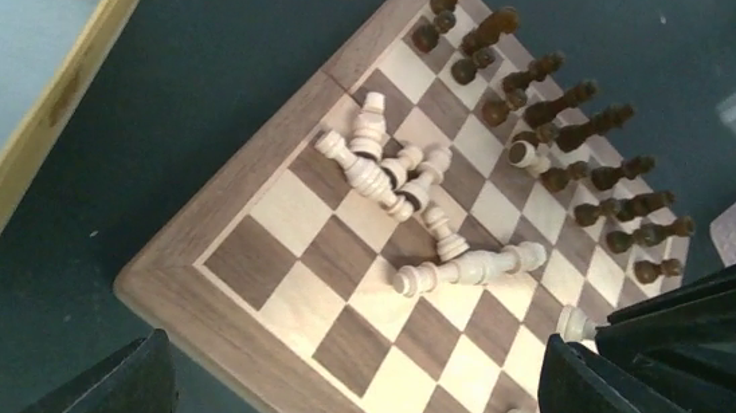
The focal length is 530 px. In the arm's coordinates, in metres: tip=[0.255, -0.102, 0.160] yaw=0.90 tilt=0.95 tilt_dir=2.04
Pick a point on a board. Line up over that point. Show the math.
Board: pixel (305, 254)
Going straight down, the gripper lands at: (178, 383)
Error right in the image ≈ 0.043 m
Error up in the image ≈ 0.056 m
Image right, in the arm's axes = (cos(yaw), sin(yaw)) = (cos(0.90), sin(0.90)) = (0.622, 0.783)
Image up, in the arm's axes = (-sin(yaw), cos(yaw)) = (-0.783, 0.622)
Move = error right × image right + error up × image up = 0.043 × (0.622, 0.783) + 0.056 × (-0.783, 0.622) = (-0.017, 0.069) m
Goal = tip + move = (0.255, -0.102) + (-0.017, 0.069) = (0.238, -0.033) m
Length of the move = √((-0.017)² + 0.069²) = 0.071 m
Lined up already (within 0.02 m)? 0.071 ≥ 0.02, so no
